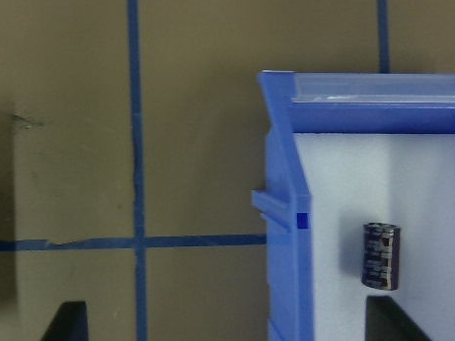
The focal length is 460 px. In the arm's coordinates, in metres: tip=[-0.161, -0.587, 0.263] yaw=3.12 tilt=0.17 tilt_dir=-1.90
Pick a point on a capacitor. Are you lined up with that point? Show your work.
Capacitor: pixel (380, 268)
Spot straight below the gripper: (188, 224)
Error right in the picture ≈ 0.165 m
Error up in the picture ≈ -0.038 m
Picture right, in the arm's axes = (cos(yaw), sin(yaw)) = (cos(3.12), sin(3.12)) = (-1.000, 0.022)
Picture up, in the arm's axes = (-sin(yaw), cos(yaw)) = (-0.022, -1.000)
Move = error right × picture right + error up × picture up = 0.165 × (-1.000, 0.022) + (-0.038) × (-0.022, -1.000) = (-0.164, 0.042) m
Target = tip + move = (-0.161, -0.587) + (-0.164, 0.042) = (-0.325, -0.545) m
Length of the move = √((-0.164)² + 0.042²) = 0.169 m
Lined up (within 0.02 m)? 0.169 ≥ 0.02, so no
